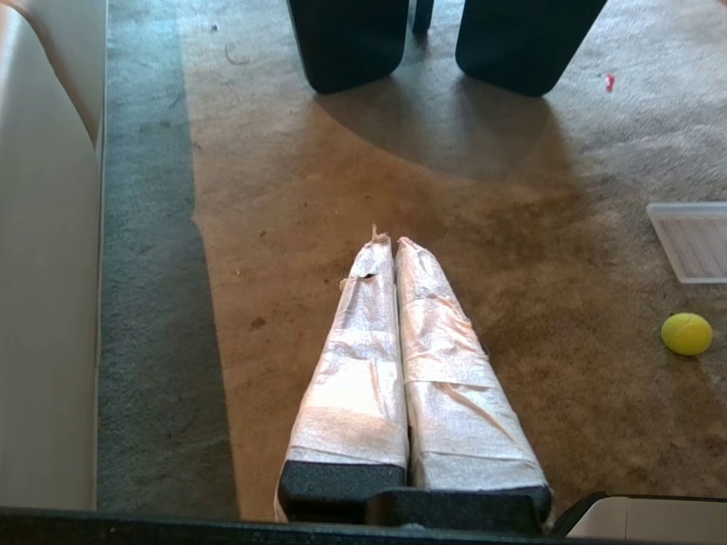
The spot at 553,43 is how far from the camera? (Unit: centimetres) Reply in plain English. -> The camera is 105 centimeters from the spot at 553,43.
distance from camera to the spot at 262,241? (Unit: centimetres) Reply in plain English. -> Approximately 90 centimeters.
Tell me the distance from the camera to the spot at 541,235. (Unit: centimetres) Reply in plain English. -> Estimated at 93 centimeters.
i need the depth for the spot at 717,192
(Unit: centimetres) Reply in plain English. -> The depth is 101 centimeters.
The spot at 151,51 — depth? (Unit: centimetres) Reply in plain English. -> 123 centimeters from the camera.
Can you tell me whether the spot at 86,476 or the spot at 693,447 is closer to the camera? Reply in plain English. -> It looks like the spot at 86,476 is nearer.
What is the Euclidean distance between the spot at 693,447 and the spot at 262,241? (Unit: centimetres) Reply in plain English. -> approx 76 centimeters
How far is the spot at 553,43 from the spot at 86,476? (Unit: centimetres) Reply in plain English. -> ~113 centimeters
